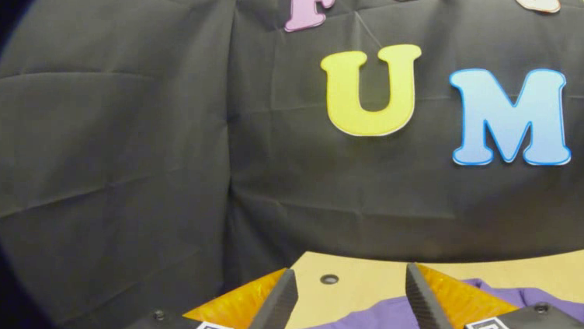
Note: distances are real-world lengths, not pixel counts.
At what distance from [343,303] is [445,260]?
1.344ft

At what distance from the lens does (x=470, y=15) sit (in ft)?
1.674

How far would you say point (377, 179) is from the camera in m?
0.778

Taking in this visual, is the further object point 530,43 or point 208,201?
point 208,201

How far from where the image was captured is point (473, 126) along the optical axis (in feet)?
1.858

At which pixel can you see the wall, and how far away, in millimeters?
(163, 127), 899 millimeters

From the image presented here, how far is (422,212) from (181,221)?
0.917 m

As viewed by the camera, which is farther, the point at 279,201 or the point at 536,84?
the point at 279,201

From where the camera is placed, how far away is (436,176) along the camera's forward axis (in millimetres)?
657

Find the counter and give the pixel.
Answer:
(535, 275)

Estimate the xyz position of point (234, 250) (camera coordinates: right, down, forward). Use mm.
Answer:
(-313, 487, 1169)

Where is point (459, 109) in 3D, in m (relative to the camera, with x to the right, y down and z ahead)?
(0.494, -0.189, 0.595)

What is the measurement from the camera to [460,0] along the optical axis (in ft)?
1.691

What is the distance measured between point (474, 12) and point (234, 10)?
1.291 m

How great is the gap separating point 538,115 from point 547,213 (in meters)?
0.378

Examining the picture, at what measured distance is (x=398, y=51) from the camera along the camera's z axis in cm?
69.9

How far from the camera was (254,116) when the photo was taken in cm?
110.0

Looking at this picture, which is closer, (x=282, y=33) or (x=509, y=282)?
(x=509, y=282)

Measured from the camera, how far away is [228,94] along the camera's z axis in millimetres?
1194
